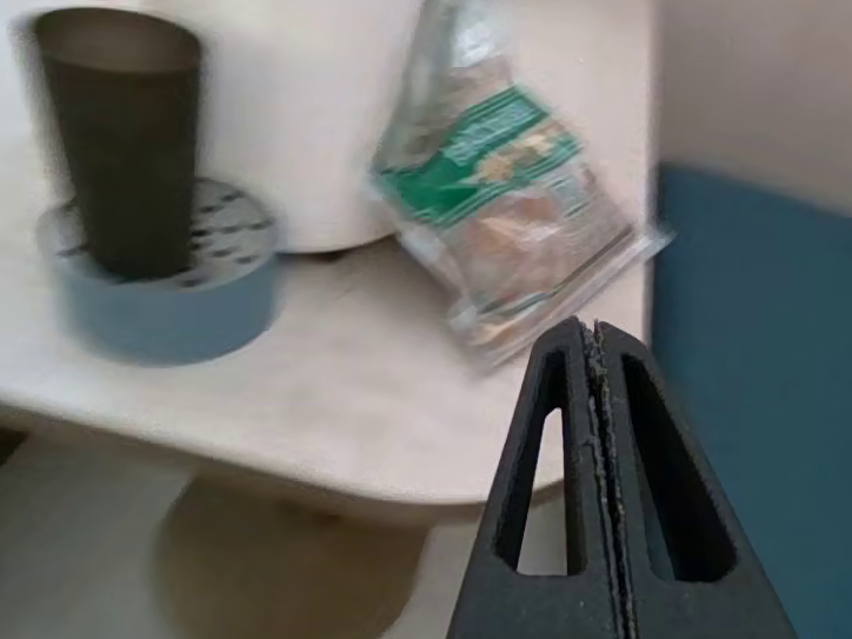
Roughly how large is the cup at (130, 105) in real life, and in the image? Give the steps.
Physical size ~ 12.8 cm
Edge pixels: (108, 8), (171, 275)
Apparent size = sqrt((171 - 108)**2 + (275 - 8)**2) = 274 px
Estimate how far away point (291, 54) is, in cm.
40.1
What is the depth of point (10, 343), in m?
0.40
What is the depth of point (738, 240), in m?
1.22
